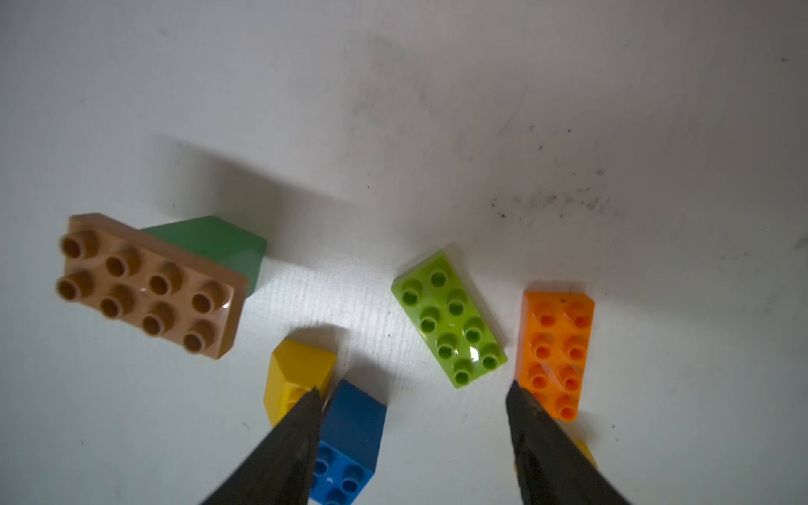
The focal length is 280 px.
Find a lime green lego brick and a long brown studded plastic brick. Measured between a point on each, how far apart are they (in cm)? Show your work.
Lime green lego brick: pixel (430, 291), depth ≈ 14.3 cm
Long brown studded plastic brick: pixel (150, 285), depth ≈ 10.0 cm
Offset in the image plane ≈ 10.3 cm
Depth offset = 14.3 - 10.0 = 4.3 cm
Total distance = √(offset in the image plane² + depth offset²) = √(10.3² + 4.3²) = 11.2 cm
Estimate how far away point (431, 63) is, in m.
0.133
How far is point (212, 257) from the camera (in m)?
0.114
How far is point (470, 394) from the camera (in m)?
0.168
